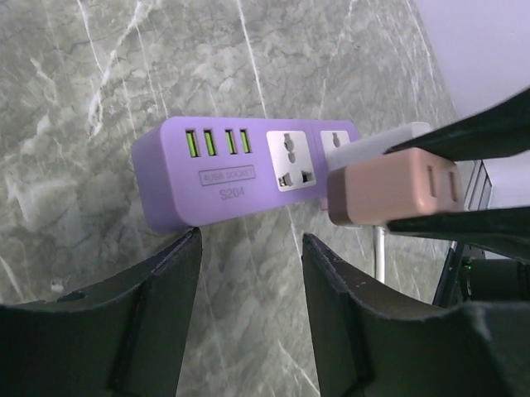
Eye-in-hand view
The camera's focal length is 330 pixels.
**Question:** is the purple power strip @ (215,174) over 10 cm wide
True or false?
**Answer:** False

**Question:** I want the one farther from the camera, the brownish-pink adapter @ (364,193) or the plug @ (372,142).
**Answer:** The plug

**Question:** Let me know the depth of the marble tabletop @ (83,124). (in cm)
**Answer:** 14.2 cm

**Question:** How far does the camera sit from the purple power strip @ (215,174) (cm)?
**Answer:** 14.7 cm

